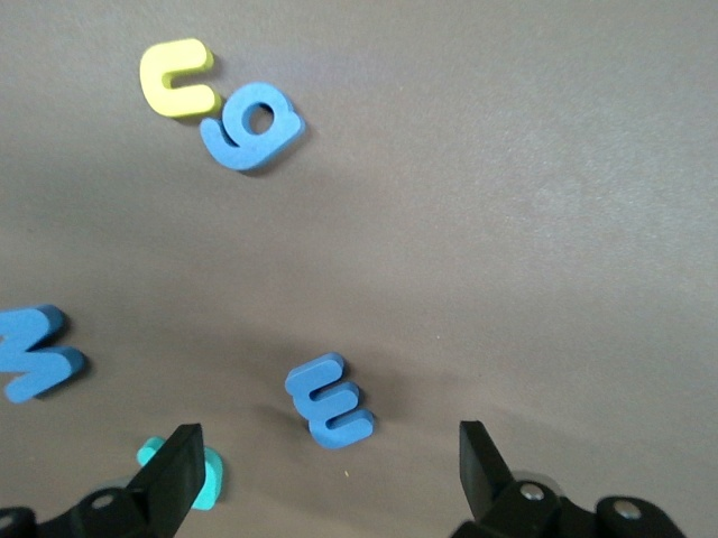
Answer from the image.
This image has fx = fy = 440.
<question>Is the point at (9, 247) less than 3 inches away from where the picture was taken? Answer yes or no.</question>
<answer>no</answer>
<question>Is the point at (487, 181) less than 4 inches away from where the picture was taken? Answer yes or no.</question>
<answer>no</answer>
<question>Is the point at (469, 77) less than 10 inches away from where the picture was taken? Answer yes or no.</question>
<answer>yes</answer>
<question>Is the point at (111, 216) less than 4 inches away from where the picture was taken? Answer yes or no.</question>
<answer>no</answer>
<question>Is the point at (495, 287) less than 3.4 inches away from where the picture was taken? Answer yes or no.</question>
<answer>no</answer>
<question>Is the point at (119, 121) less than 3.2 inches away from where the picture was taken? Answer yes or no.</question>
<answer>no</answer>
